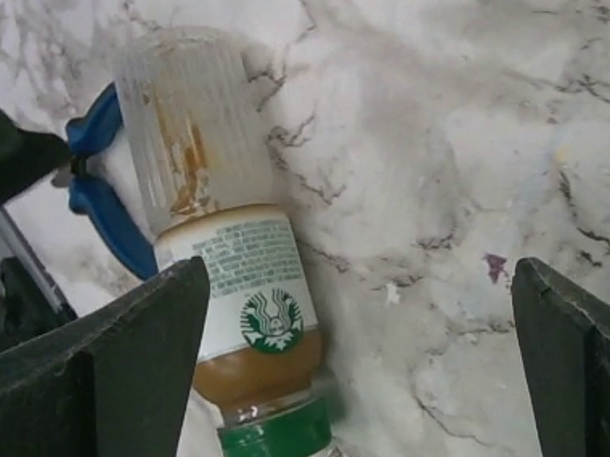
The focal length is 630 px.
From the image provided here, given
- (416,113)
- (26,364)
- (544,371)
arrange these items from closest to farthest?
(26,364), (544,371), (416,113)

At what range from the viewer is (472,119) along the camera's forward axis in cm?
19.4

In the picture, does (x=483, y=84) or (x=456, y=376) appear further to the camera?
(x=456, y=376)

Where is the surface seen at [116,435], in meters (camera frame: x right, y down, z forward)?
(-0.029, 0.032, 0.105)

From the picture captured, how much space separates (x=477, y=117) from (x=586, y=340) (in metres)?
0.115

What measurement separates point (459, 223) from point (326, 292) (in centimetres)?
7.3

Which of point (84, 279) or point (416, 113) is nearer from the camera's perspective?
point (416, 113)

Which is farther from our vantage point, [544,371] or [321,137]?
[321,137]

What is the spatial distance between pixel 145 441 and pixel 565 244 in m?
0.123

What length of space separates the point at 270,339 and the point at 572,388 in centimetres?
13.9

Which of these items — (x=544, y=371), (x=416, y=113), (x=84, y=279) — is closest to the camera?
(x=544, y=371)

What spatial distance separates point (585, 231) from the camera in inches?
6.71

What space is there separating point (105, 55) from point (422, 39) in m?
0.237

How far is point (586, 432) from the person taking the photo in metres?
0.093

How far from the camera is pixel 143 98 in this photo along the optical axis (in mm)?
250

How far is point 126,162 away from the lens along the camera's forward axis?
0.374 m

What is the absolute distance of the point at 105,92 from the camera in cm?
34.6

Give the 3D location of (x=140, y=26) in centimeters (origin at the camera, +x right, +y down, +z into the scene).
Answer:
(-8.8, -10.9, 34.5)

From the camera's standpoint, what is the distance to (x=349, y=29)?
0.756ft

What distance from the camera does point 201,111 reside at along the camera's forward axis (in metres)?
0.250

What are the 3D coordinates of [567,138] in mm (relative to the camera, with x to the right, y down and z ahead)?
(75, -26, 171)

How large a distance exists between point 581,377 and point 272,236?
0.156 meters

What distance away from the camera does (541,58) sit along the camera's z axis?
174mm
